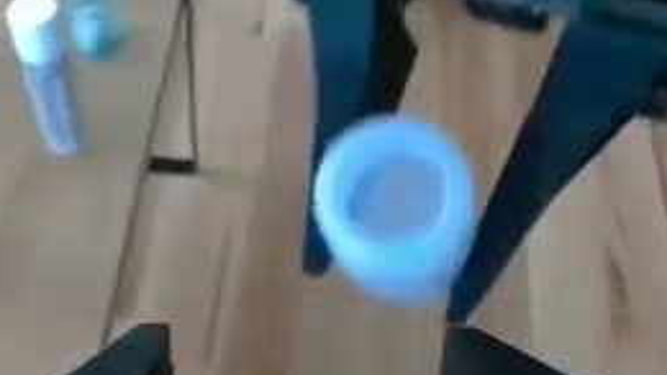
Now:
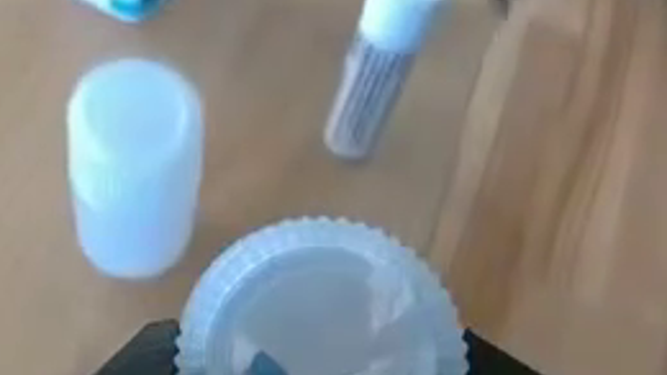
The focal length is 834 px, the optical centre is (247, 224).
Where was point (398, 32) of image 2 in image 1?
[39, 46]
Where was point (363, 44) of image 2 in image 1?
[25, 65]
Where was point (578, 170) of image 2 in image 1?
hidden
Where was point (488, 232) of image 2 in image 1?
[273, 204]
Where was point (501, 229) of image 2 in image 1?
[284, 199]
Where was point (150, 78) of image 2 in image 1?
out of view
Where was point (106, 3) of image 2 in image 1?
out of view
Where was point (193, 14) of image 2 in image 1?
out of view
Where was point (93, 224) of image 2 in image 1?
out of view
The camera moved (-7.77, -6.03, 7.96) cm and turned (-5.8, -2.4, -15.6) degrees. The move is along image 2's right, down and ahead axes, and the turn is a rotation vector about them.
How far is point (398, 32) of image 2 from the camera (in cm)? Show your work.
Match in image 1: (39, 46)
Lens distortion: small
Corrected for the turn = (39, 46) rotated by (5.8, 2.4, 15.6) degrees = (138, -88)
Disparity in x = 138 - 398 = -260 px
Pixels from centre = 138 - 247 = -109 px
Depth = (focal length × move right - pixels from centre × move ahead) / disparity = (834 × (-7.77) - (-109) × 7.96) / (-260) = (-6480.18 - (-867.64)) / (-260) = -5612.54 / (-260) = 21.6 cm
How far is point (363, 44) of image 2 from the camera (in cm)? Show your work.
Match in image 1: (25, 65)
Lens distortion: small
Corrected for the turn = (25, 65) rotated by (5.8, 2.4, 15.6) degrees = (119, -72)
Disparity in x = 119 - 363 = -244 px
Pixels from centre = 119 - 247 = -128 px
Depth = (focal length × move right - pixels from centre × move ahead) / disparity = (834 × (-7.77) - (-128) × 7.96) / (-244) = (-6480.18 - (-1018.88)) / (-244) = -5461.3 / (-244) = 22.4 cm
